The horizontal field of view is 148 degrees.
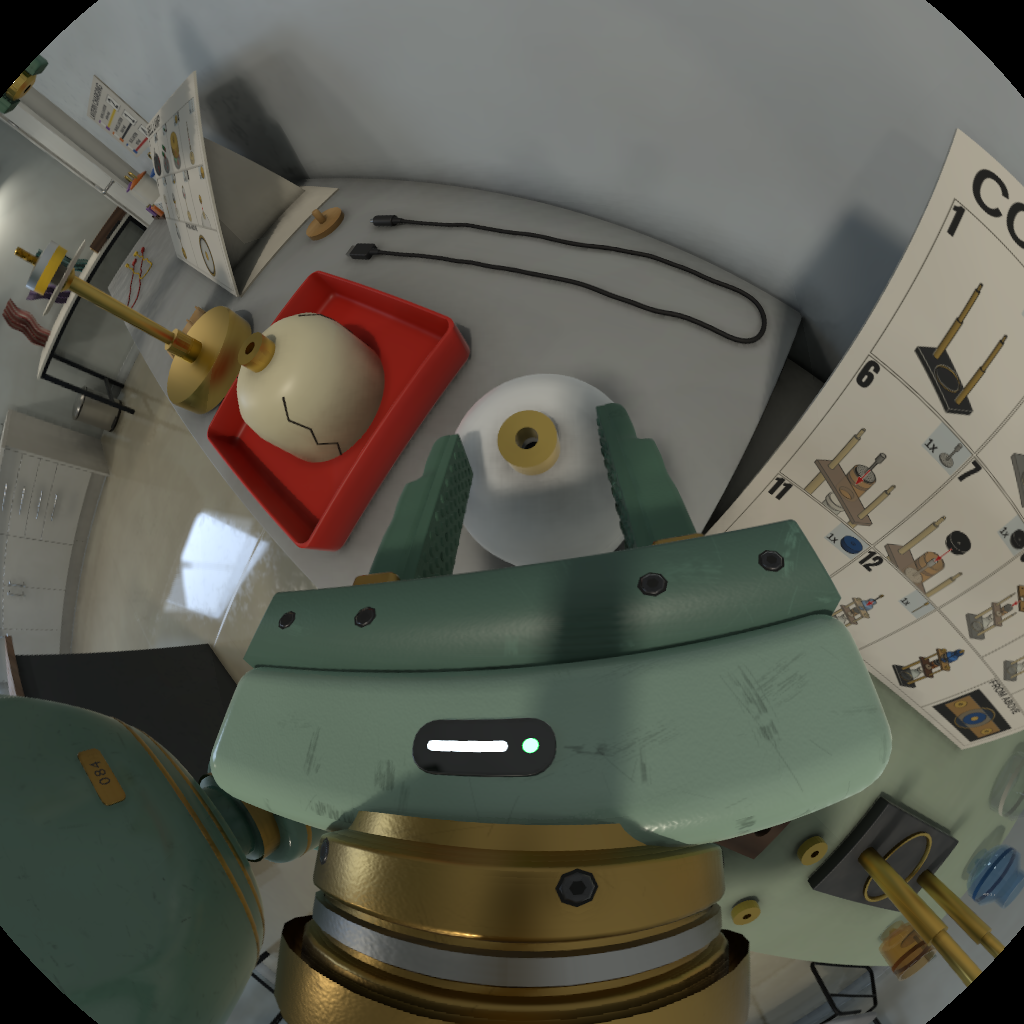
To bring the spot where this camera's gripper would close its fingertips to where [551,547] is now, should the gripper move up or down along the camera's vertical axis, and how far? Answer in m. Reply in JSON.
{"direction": "down", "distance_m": 0.043}

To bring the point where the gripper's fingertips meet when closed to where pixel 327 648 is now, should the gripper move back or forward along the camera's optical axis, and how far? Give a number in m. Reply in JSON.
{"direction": "back", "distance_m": 0.086}

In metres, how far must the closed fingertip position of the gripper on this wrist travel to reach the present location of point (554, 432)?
0.010

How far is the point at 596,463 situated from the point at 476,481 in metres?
0.053

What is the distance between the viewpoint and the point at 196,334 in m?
0.319

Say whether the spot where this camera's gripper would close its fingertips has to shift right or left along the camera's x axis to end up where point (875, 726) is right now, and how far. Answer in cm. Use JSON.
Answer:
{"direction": "right", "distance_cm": 3.8}

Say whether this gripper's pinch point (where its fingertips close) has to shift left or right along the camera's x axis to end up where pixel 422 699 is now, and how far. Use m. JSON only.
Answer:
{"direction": "left", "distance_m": 0.020}

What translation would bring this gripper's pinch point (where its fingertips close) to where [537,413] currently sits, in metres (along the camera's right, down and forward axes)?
(0.003, -0.012, 0.005)

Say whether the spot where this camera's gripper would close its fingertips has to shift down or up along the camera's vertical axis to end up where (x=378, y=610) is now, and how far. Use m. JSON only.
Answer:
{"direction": "down", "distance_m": 0.045}

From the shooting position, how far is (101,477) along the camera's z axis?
5.561ft

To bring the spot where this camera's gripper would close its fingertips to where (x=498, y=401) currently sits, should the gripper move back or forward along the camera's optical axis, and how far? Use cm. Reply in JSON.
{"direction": "forward", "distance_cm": 2.9}

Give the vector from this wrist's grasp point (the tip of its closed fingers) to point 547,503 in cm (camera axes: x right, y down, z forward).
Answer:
(0.7, 2.4, 1.5)

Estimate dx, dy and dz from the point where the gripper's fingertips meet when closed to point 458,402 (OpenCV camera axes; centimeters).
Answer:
(-4.5, -4.9, 11.7)

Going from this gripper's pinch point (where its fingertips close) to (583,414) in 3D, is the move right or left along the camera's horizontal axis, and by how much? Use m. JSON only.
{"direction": "right", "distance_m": 0.024}

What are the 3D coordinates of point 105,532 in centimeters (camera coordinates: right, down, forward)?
(-270.2, 13.6, 164.1)

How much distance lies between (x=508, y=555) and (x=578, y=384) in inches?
3.46

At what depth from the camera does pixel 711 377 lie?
0.231 metres

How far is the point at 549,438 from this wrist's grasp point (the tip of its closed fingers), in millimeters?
8

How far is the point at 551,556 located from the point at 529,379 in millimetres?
85

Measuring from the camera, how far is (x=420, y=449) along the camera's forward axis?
26.8 centimetres
